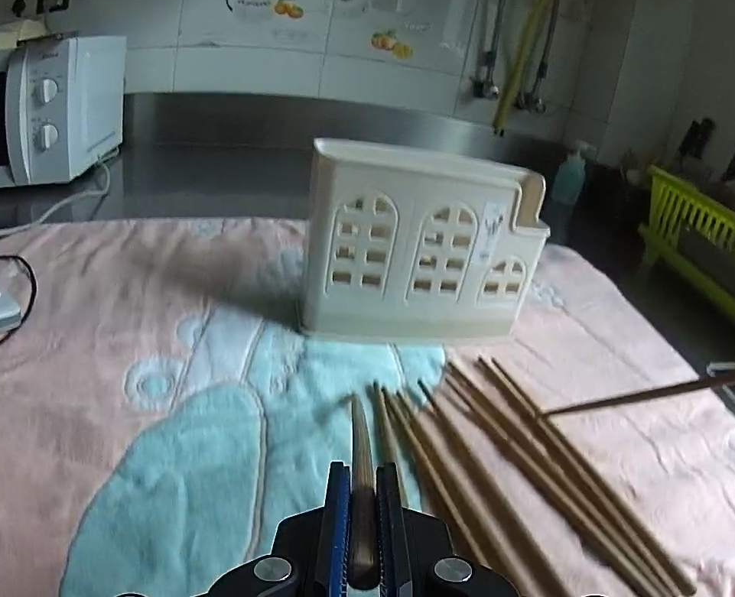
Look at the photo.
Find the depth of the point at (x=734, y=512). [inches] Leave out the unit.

10.2

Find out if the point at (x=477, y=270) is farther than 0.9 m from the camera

nope

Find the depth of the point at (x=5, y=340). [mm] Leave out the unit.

293

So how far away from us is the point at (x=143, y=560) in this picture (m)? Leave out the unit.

0.182

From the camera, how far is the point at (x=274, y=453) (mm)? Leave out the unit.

259

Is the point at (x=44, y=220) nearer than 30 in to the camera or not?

yep

